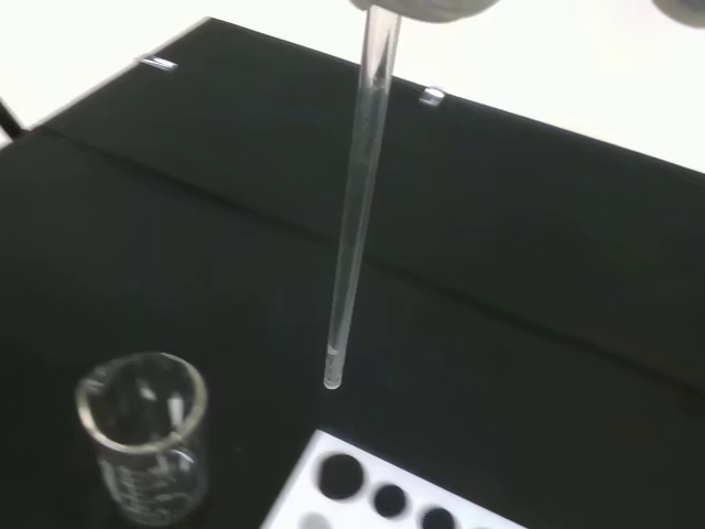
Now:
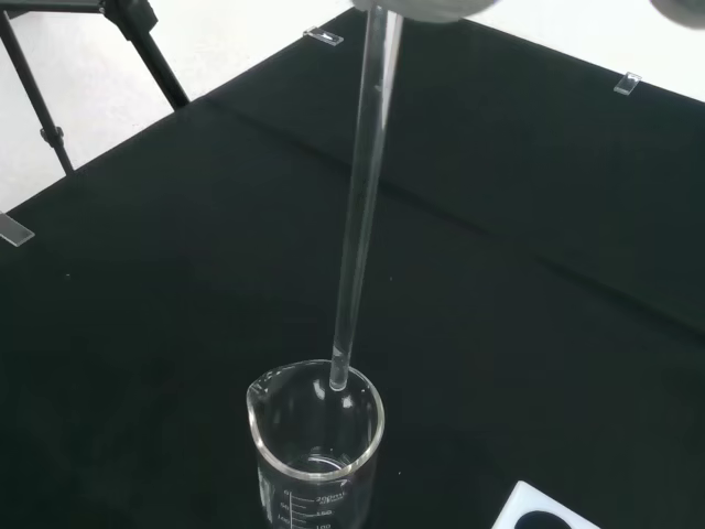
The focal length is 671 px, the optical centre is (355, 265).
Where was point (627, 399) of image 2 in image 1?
[428, 362]
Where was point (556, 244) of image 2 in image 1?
[373, 238]
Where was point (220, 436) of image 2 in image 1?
[69, 437]
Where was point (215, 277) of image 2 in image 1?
[58, 295]
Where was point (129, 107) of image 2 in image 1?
out of view
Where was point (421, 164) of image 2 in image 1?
[253, 177]
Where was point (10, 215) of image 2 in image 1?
out of view
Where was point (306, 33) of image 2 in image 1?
[139, 60]
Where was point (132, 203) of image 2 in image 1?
out of view
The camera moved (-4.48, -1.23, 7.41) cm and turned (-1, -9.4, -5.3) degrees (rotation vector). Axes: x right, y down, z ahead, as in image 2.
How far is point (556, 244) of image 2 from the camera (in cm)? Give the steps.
In image 1: (373, 238)
Lens distortion: small
Without the rotation = (373, 238) rotated by (1, 9.4, 5.3) degrees = (488, 233)
Parallax in x = 488 − 556 = -68 px
Pixels from centre = 488 − 355 = 133 px
Depth = (focal length × move right − pixels from centre × move ahead) ÷ parallax = (671 × (-4.48) − 133 × 7.41) ÷ (-68) = (-3006.08 − 985.53) ÷ (-68) = -3991.61 ÷ (-68) = 58.7 cm
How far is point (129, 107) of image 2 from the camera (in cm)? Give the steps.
In image 1: out of view, so can't triangulate
Depth ≈ 196.6 cm
